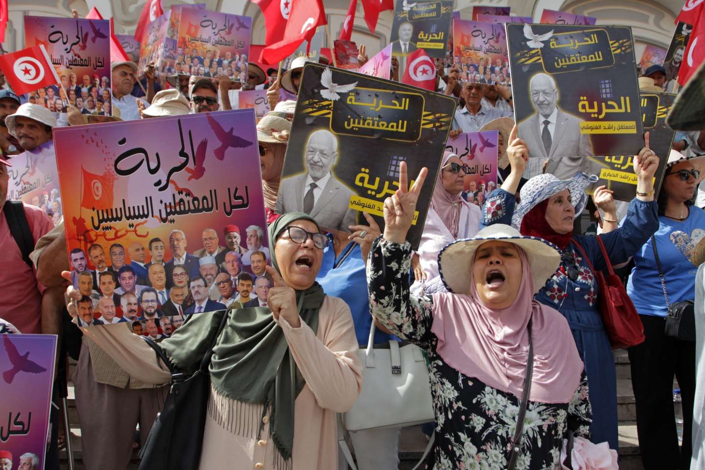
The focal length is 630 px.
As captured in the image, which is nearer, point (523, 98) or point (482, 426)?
point (482, 426)

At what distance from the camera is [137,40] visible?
911 centimetres

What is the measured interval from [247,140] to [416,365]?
4.51 ft

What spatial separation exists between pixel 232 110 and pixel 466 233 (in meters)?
2.04

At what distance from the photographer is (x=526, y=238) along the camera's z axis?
2652mm

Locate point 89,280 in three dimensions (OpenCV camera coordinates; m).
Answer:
(-0.96, 0.16, 2.29)

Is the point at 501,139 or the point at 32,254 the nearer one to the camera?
the point at 32,254

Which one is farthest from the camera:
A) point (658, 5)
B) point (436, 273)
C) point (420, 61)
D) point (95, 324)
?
point (658, 5)

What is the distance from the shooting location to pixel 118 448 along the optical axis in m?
3.20

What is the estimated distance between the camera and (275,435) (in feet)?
7.71

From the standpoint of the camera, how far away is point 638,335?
3254mm

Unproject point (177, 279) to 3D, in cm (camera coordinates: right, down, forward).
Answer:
(-65, 17, 233)

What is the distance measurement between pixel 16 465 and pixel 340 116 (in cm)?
194

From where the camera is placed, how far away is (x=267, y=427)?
242 cm

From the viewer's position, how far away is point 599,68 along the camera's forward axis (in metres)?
3.83

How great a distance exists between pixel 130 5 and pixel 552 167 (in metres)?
12.3

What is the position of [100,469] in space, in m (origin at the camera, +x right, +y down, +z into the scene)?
(-1.26, 1.17, 3.14)

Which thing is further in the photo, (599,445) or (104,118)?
(104,118)

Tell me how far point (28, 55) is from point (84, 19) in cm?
58

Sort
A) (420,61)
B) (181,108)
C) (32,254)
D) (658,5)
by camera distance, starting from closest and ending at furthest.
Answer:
1. (32,254)
2. (181,108)
3. (420,61)
4. (658,5)

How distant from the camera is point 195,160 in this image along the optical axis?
7.79ft

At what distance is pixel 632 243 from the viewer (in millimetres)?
3502

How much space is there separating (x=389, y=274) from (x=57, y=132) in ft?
4.39
